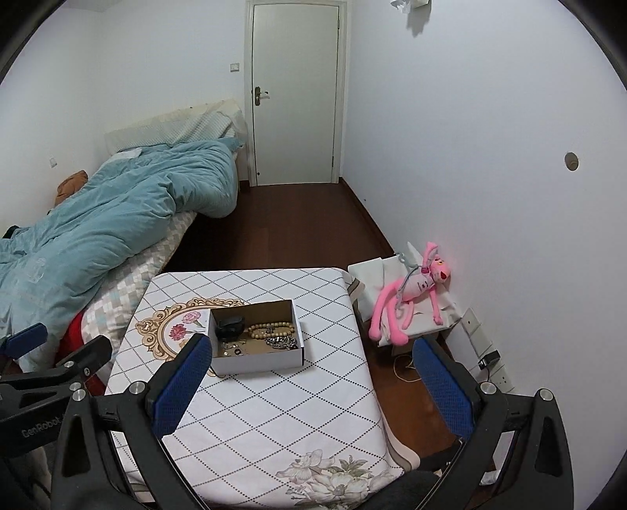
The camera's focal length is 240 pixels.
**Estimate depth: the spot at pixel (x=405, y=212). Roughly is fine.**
1.2 metres

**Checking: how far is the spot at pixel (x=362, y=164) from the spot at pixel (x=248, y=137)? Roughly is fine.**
1.1 metres

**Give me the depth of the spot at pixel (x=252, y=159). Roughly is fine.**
2.2 metres

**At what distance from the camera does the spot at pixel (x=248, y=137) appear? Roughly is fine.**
2.0 metres

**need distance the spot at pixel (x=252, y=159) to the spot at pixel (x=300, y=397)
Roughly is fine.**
2.3 metres

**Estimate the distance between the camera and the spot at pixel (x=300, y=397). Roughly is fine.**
0.4 metres

